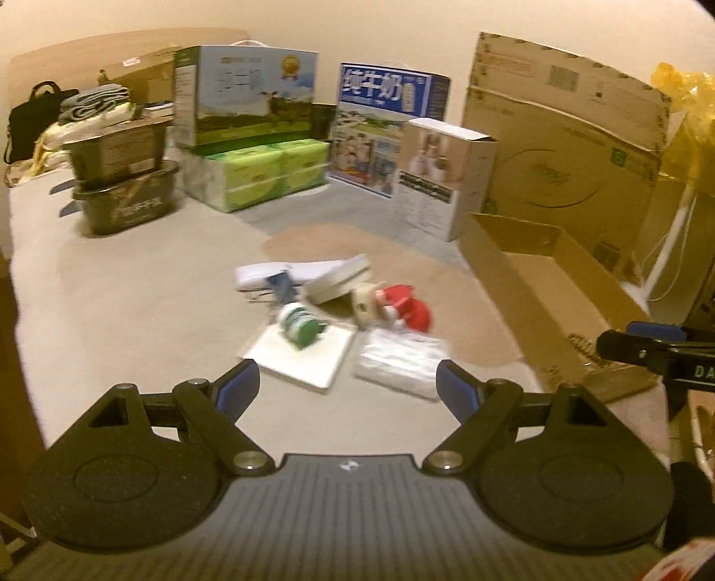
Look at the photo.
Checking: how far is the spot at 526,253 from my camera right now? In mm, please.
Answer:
552 mm
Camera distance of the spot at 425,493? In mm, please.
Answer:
51 mm
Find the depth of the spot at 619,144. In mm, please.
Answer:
394 mm
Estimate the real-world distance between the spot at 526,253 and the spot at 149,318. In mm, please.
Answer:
601 mm
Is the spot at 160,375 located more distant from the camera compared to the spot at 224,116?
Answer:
no
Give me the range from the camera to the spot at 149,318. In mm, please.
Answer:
319 mm
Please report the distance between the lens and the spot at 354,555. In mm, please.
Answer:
37 mm
